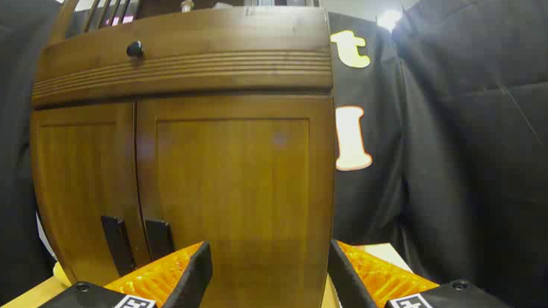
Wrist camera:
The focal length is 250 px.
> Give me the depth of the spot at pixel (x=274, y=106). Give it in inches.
Estimated at 12 in.
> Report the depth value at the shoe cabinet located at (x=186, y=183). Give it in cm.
Estimated at 31 cm.
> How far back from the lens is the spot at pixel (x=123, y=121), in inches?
Approximately 11 in.
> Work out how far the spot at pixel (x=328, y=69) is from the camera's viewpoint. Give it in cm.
28 cm from the camera.
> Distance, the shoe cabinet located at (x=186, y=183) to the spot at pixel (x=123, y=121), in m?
Around 0.14 m.
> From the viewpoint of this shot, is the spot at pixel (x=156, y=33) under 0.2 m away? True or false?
false
